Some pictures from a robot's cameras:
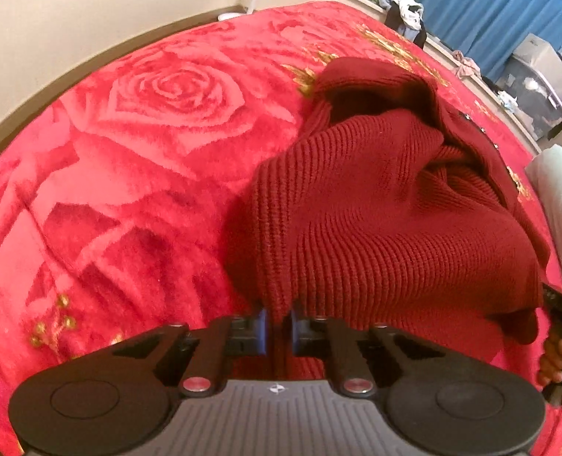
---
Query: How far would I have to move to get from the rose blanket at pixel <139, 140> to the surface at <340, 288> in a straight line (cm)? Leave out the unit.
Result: 20.0
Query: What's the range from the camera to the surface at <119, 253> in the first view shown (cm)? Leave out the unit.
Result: 15.7
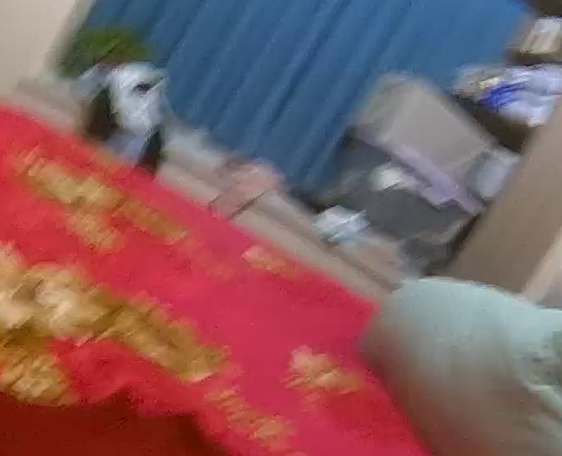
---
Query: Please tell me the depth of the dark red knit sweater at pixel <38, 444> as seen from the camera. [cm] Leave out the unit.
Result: 49.4
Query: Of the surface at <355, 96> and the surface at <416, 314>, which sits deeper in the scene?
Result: surface at <355, 96>
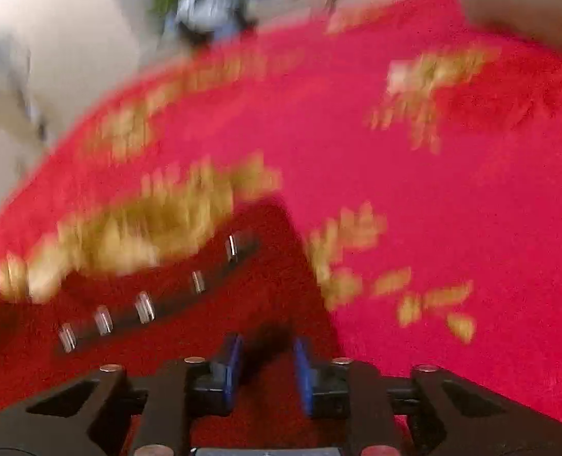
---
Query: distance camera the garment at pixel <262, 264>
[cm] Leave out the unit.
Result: 21.7
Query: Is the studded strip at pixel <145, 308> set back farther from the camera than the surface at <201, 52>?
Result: No
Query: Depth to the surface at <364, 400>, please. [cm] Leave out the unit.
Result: 7.5
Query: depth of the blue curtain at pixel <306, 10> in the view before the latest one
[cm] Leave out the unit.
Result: 283.6
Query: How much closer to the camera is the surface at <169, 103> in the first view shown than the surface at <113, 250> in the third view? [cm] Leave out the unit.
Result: 13.3
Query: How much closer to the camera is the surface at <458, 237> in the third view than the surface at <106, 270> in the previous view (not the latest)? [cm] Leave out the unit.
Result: 75.4
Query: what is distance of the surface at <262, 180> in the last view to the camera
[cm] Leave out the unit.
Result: 38.4
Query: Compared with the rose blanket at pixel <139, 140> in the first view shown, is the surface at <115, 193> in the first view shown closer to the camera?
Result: Yes
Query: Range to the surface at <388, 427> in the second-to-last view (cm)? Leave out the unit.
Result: 115.6
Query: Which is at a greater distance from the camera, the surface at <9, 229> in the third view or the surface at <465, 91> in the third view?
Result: surface at <9, 229> in the third view
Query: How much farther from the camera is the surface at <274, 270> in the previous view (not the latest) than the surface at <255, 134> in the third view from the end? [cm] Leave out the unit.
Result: 141.0
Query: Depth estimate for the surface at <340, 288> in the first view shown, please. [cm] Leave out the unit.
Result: 15.4
